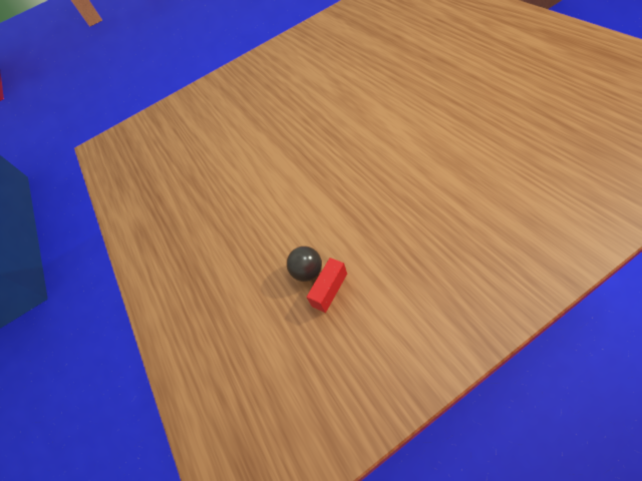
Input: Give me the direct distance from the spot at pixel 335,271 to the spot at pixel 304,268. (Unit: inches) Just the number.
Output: 1.4
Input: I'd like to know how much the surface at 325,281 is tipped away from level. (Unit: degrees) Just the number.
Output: 1
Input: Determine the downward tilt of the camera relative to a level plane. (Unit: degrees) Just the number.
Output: 54
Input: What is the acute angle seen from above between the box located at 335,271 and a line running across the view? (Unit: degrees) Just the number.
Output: 60
